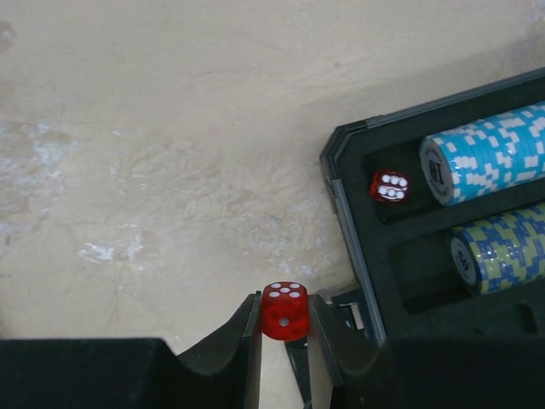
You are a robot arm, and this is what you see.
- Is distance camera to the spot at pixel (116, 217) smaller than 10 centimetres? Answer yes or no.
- no
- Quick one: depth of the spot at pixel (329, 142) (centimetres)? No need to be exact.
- I'd say 20 centimetres.
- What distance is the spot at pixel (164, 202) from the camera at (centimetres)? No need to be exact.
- The depth is 26 centimetres.
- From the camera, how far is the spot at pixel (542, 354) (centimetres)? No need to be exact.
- Maybe 3 centimetres.
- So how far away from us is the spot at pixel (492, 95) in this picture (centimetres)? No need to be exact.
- 19 centimetres, roughly.
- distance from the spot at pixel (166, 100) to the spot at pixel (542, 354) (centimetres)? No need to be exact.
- It comes to 26 centimetres.
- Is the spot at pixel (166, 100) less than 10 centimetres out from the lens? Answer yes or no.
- no
